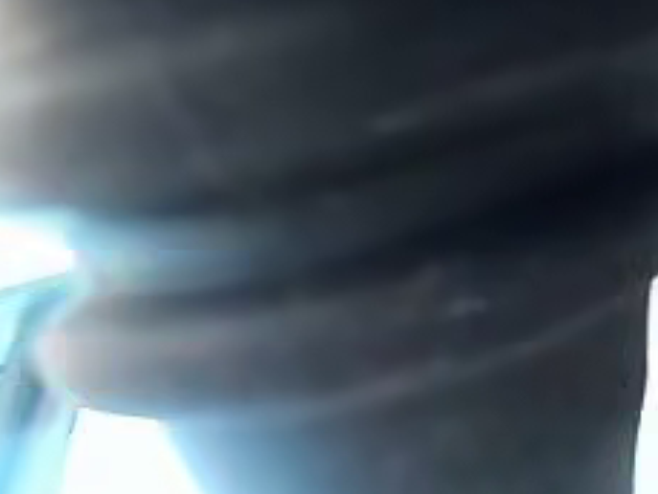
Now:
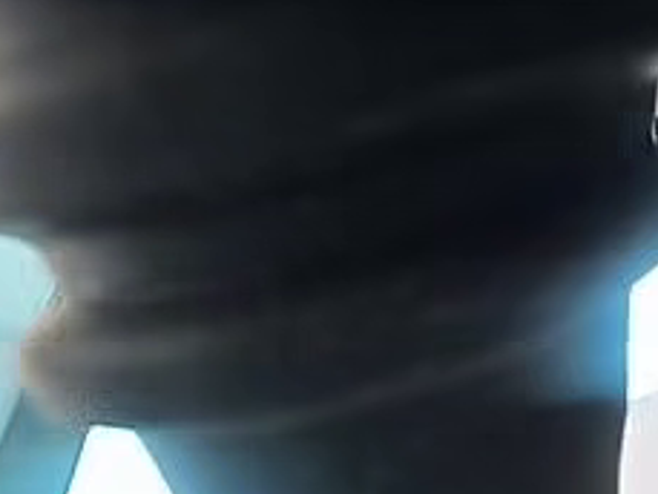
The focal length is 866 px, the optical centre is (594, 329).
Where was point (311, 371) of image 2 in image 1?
on the gripper
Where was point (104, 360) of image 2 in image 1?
on the gripper
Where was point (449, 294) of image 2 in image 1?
on the gripper
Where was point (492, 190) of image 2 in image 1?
on the gripper
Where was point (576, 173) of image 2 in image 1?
on the gripper
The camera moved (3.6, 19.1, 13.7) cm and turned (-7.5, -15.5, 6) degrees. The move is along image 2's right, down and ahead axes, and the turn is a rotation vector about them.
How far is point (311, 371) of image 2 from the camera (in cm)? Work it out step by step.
In image 1: it moves with the camera, so can't triangulate
Depth ≈ 6.1 cm
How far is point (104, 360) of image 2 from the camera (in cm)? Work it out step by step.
In image 1: it moves with the camera, so can't triangulate
Depth ≈ 6.1 cm
